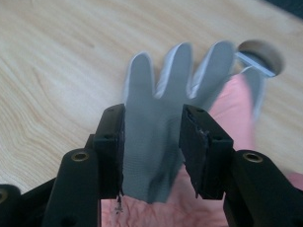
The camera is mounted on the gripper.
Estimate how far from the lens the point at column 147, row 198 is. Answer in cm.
Around 12.3 centimetres.

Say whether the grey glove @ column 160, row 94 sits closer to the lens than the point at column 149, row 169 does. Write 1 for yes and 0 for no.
0

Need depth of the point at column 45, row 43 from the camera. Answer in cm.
Around 20.7 centimetres.

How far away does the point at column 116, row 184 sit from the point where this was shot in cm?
Around 7.6 centimetres.

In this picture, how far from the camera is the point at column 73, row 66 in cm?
Around 20.0 centimetres.

